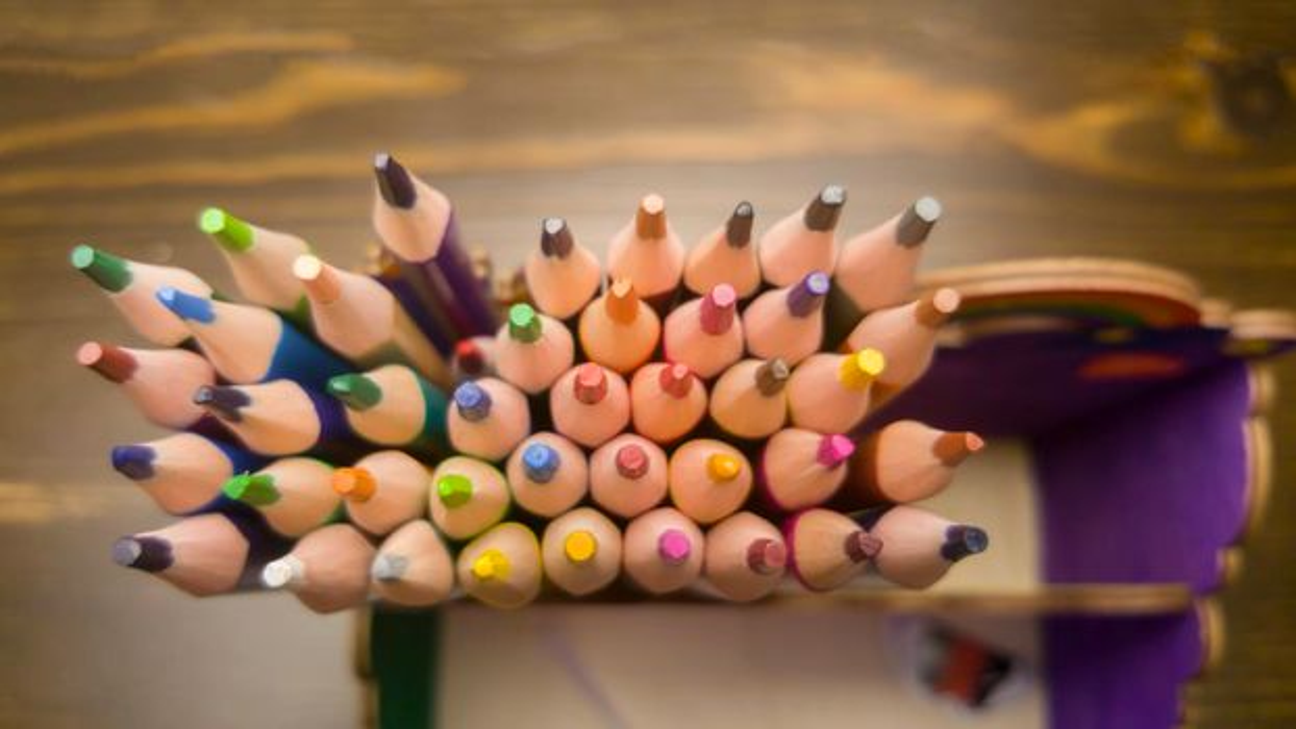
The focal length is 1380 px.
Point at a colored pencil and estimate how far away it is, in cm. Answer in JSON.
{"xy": [253, 342], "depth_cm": 12.6}
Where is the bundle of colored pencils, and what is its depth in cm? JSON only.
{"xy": [540, 411], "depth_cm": 13.4}
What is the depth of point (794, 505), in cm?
12.9
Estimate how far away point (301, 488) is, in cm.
12.4
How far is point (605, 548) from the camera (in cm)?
12.4
